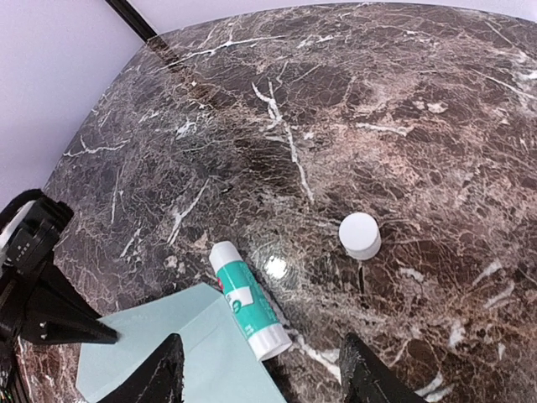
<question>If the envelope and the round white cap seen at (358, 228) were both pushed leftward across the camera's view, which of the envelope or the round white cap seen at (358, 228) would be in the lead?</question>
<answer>the envelope</answer>
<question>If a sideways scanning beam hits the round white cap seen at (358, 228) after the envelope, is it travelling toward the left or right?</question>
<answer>right</answer>
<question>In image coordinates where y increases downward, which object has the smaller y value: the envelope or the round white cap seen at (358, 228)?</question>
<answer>the round white cap</answer>
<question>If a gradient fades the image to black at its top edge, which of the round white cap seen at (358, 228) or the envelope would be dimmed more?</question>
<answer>the round white cap</answer>
